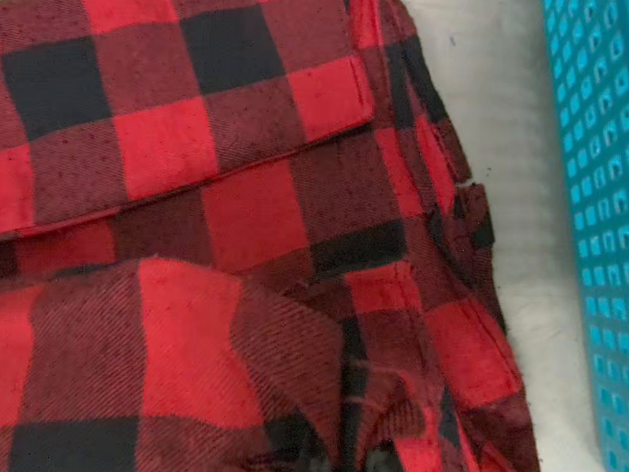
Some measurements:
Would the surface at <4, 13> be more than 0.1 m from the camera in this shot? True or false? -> True.
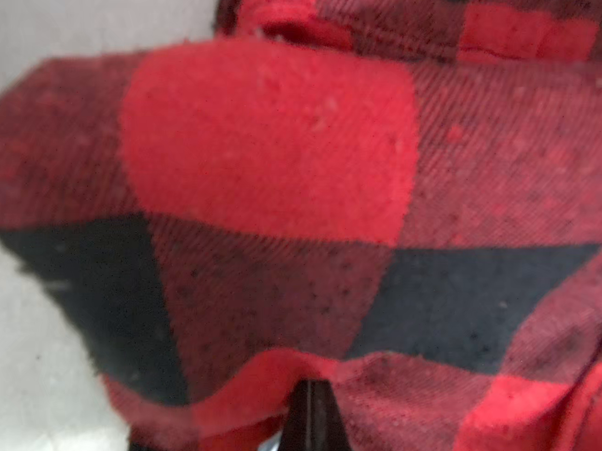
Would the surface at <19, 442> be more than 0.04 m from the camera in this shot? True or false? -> True.
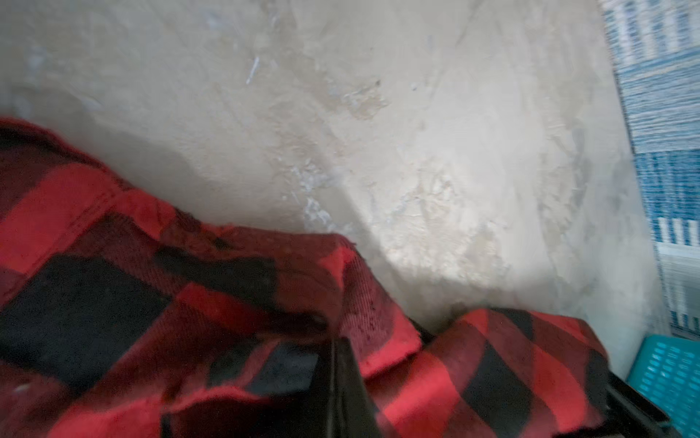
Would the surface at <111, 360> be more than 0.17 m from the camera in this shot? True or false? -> False.
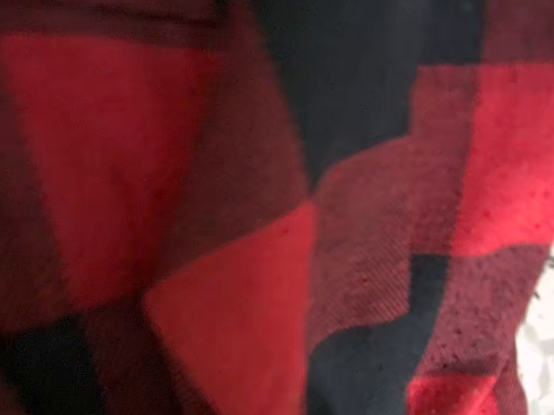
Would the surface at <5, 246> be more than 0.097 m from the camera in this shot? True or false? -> False.
